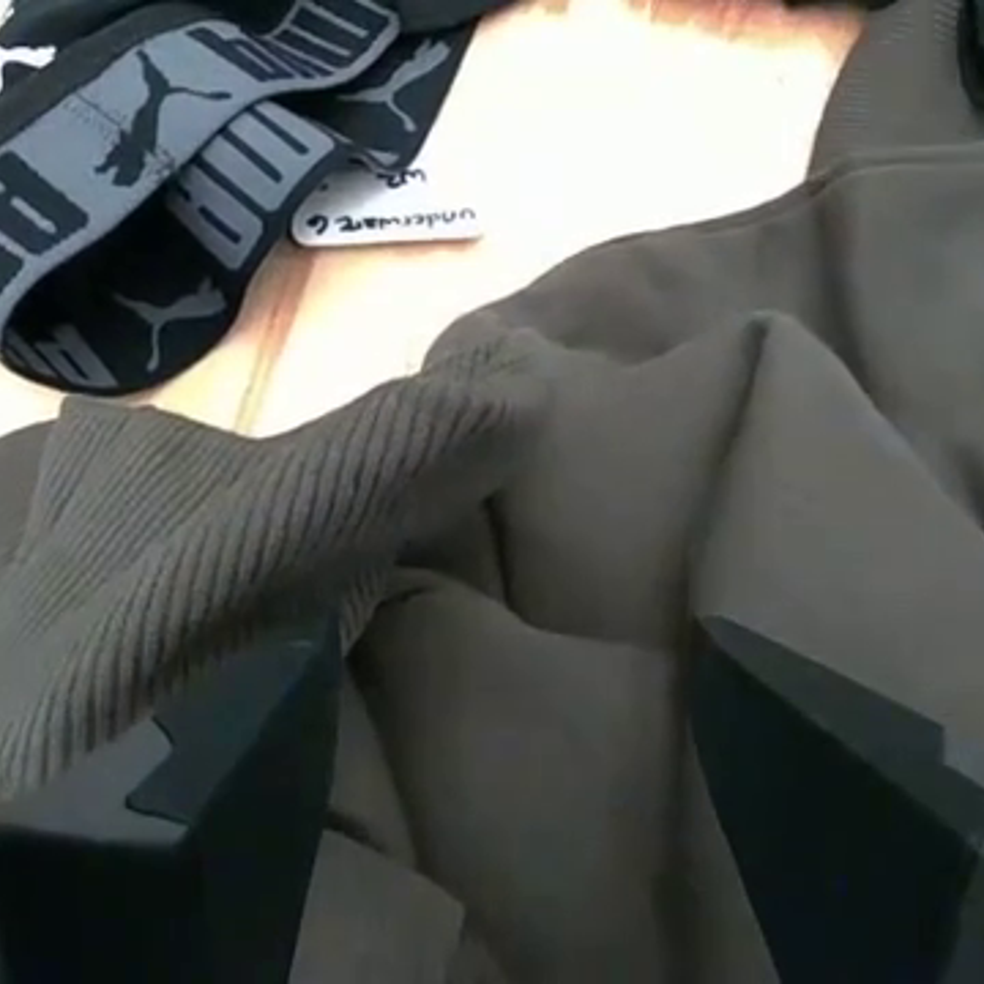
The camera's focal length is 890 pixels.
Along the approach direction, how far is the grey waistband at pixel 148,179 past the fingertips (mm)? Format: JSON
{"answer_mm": 111}
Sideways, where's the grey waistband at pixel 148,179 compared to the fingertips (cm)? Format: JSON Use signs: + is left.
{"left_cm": 7.3}
